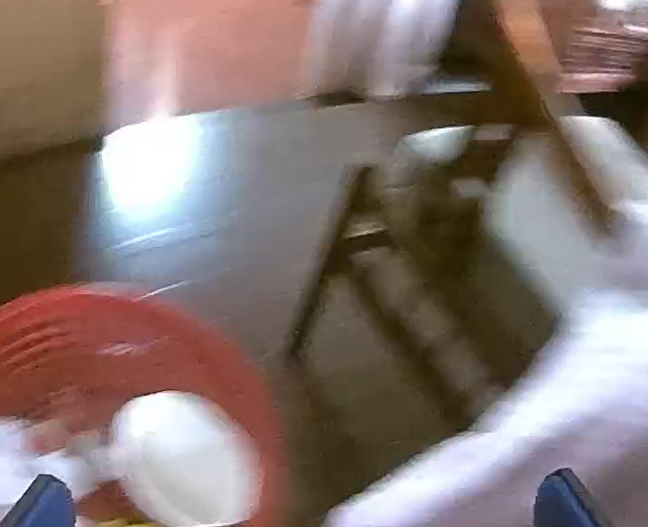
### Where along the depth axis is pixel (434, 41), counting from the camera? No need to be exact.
It's about 180 cm away.

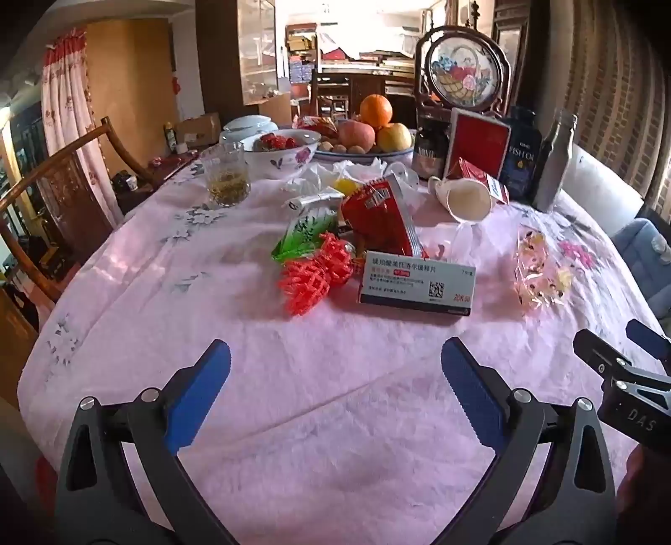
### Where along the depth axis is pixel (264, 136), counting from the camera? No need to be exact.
It's about 44 cm away.

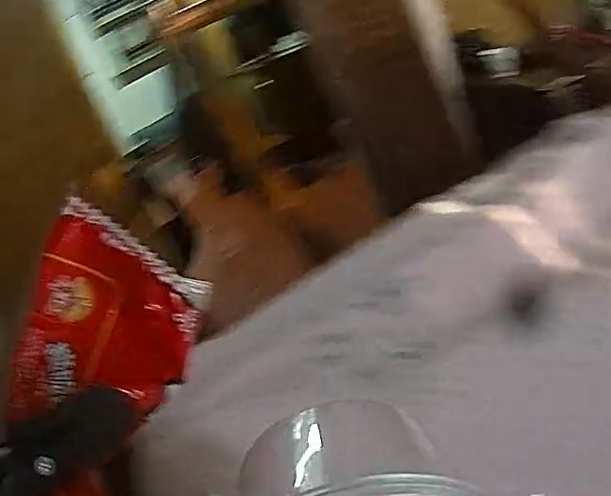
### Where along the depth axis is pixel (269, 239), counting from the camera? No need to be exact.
It's about 259 cm away.

